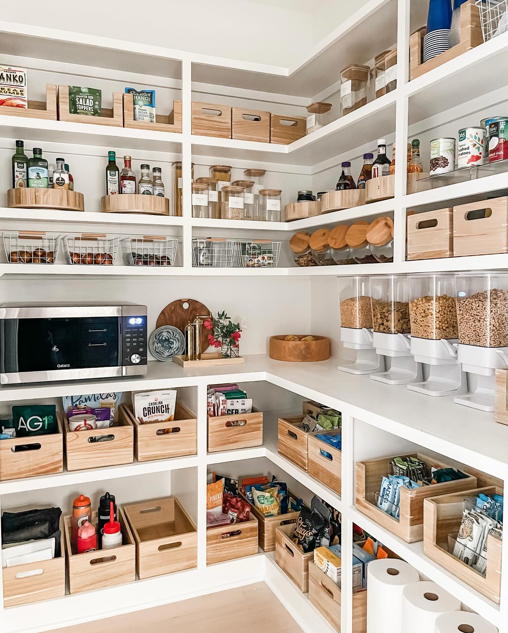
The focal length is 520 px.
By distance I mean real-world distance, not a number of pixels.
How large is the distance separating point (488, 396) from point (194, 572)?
4.72ft

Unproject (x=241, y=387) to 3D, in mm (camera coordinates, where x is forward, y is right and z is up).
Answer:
(2799, -67, -382)

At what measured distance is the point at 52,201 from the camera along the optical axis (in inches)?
83.7

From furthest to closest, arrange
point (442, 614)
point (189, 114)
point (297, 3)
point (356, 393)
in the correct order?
point (297, 3)
point (189, 114)
point (356, 393)
point (442, 614)

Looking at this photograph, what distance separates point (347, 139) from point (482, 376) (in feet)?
3.93

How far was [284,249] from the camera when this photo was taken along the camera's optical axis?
278 cm

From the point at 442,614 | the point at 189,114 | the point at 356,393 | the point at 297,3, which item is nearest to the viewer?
the point at 442,614

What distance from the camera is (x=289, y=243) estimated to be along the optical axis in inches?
108

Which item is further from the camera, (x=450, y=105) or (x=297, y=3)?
(x=297, y=3)

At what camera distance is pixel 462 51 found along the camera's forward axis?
60.1 inches

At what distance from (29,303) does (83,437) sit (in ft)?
2.27

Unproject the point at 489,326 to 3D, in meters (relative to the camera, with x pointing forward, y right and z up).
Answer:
(1.55, 0.70, -0.03)

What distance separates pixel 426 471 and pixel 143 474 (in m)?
1.39

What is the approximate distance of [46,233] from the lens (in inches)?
89.5

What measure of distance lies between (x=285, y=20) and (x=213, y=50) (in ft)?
1.53

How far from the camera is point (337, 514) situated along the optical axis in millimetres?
2184

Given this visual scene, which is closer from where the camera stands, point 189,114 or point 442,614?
point 442,614

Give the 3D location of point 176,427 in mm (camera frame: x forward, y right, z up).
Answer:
(2227, -332, -476)

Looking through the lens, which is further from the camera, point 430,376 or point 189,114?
point 189,114

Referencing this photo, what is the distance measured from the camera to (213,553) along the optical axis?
2277mm

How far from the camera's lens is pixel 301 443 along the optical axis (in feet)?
6.64

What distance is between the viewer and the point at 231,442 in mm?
2289

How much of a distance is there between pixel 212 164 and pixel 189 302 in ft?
2.33
